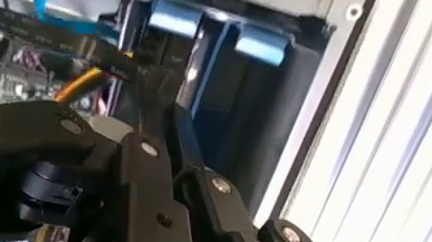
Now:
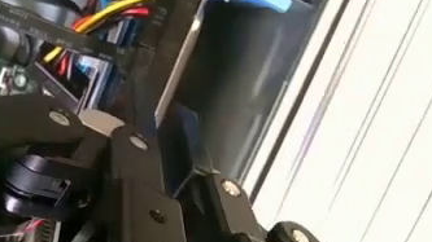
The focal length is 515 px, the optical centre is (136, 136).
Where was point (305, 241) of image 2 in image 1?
on the gripper
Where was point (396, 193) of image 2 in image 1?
out of view
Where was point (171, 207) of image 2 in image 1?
on the gripper
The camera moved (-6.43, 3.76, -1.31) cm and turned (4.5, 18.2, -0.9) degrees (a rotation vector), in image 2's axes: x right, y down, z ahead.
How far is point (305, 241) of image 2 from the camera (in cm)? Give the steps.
Same point in image 1: it moves with the camera, so can't triangulate
Depth ≈ 11.3 cm
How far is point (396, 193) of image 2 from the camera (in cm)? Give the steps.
Same point in image 1: out of view, so can't triangulate
Depth ≈ 41.7 cm
